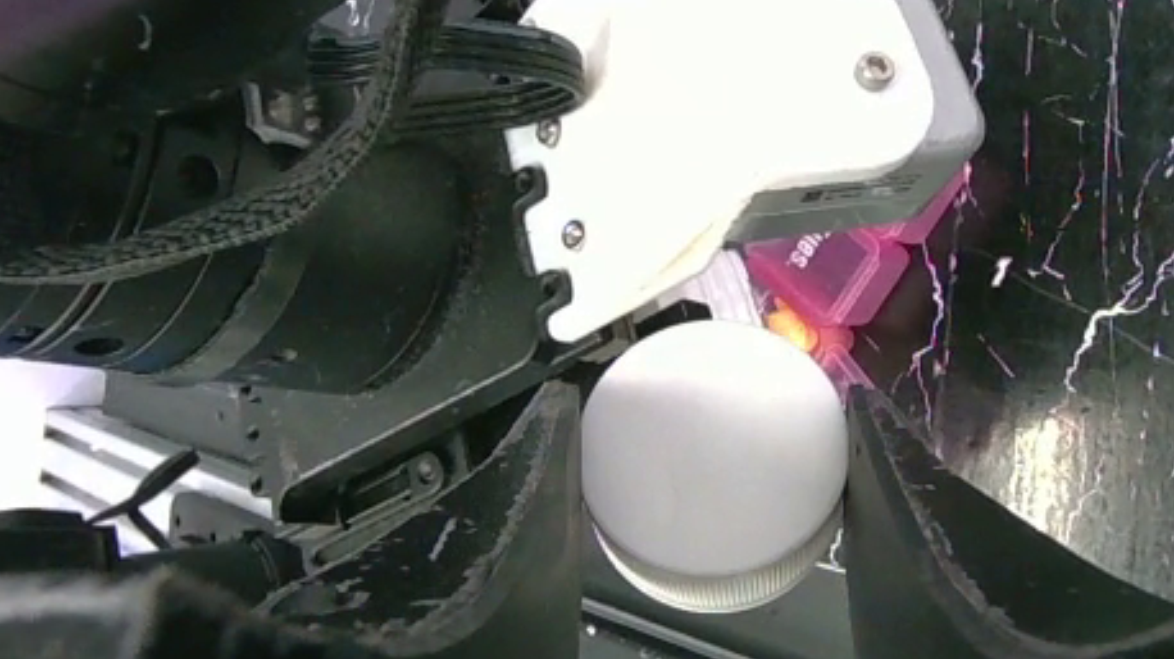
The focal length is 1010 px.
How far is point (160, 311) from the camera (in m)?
0.137
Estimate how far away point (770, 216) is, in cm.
15.2
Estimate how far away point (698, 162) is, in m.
0.148
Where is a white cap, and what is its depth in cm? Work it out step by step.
Location: (713, 442)
Edges: (715, 321), (715, 611)
Size in pixels = 611 − 321 = 290 px
Real size ≈ 4.0 cm
Distance from the camera = focal length × real size / size in pixels = 1010 × 4.0 / 290 = 13.9 cm
